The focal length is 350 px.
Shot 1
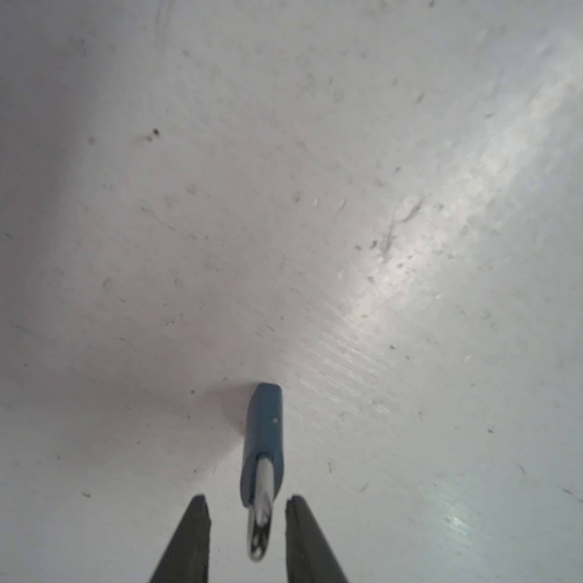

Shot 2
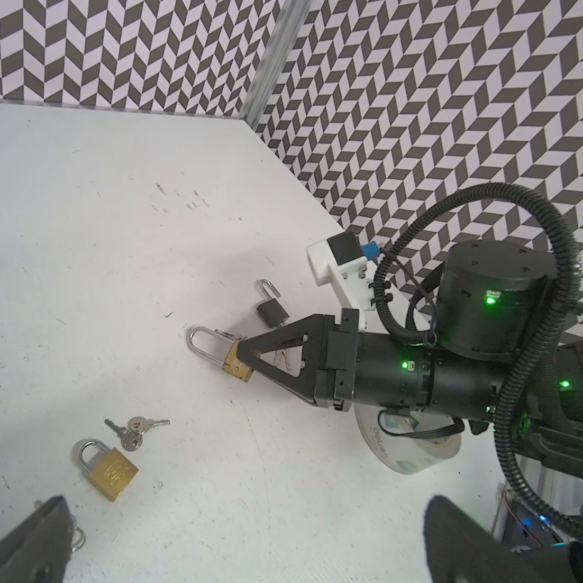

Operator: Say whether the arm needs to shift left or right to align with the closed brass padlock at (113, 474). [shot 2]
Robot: Left.
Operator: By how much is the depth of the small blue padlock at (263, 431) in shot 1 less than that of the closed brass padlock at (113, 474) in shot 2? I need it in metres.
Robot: 0.147 m.
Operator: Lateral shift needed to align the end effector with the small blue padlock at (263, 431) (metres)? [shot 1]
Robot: Right by 0.007 m.
